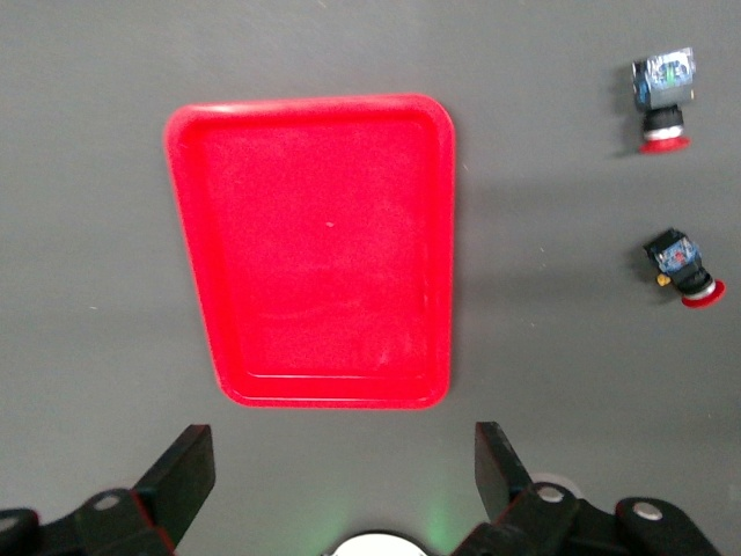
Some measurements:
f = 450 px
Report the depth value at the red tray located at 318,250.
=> around 46.9 centimetres
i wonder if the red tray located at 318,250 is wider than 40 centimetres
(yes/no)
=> no
